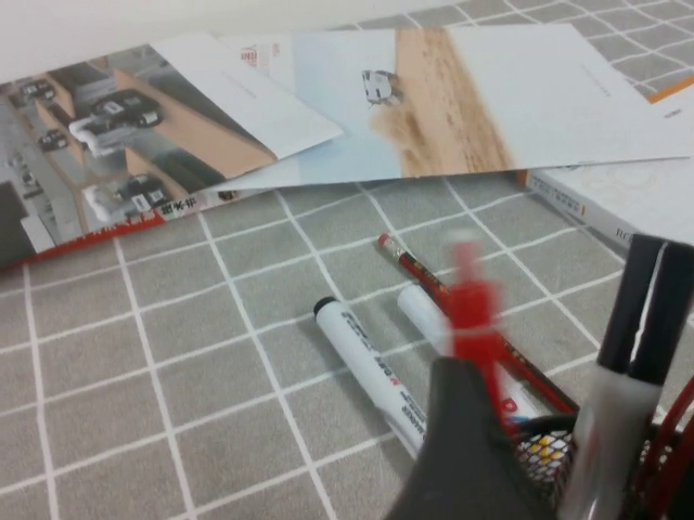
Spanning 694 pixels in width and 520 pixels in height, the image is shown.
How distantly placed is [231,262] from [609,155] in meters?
0.228

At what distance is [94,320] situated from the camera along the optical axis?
12.79 inches

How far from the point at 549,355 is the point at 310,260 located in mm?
130

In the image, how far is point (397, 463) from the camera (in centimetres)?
26.1

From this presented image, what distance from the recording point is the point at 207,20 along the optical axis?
532mm

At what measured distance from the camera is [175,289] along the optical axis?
0.339m

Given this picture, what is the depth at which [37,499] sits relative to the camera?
0.255 metres

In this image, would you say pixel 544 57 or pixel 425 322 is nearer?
pixel 425 322

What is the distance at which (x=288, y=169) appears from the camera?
1.256ft

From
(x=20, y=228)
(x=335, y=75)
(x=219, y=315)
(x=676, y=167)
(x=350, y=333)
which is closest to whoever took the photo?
(x=350, y=333)

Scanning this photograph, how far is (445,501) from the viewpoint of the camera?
0.213 feet

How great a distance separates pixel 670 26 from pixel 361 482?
0.483 meters

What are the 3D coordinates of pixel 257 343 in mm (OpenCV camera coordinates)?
(-39, 35, 310)

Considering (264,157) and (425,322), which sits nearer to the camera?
(425,322)

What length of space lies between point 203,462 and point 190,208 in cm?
16.6

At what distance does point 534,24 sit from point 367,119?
0.732ft

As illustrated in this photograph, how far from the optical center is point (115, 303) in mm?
333

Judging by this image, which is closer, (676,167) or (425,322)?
(425,322)

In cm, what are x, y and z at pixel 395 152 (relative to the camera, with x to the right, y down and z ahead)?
(3.3, -7.1, 39.7)

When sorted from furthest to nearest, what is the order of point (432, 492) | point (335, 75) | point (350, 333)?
1. point (335, 75)
2. point (350, 333)
3. point (432, 492)

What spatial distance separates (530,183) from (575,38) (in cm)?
19.7

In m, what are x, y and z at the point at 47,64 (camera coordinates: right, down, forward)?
(-0.223, -0.156, 0.504)

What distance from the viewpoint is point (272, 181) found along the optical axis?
14.82 inches
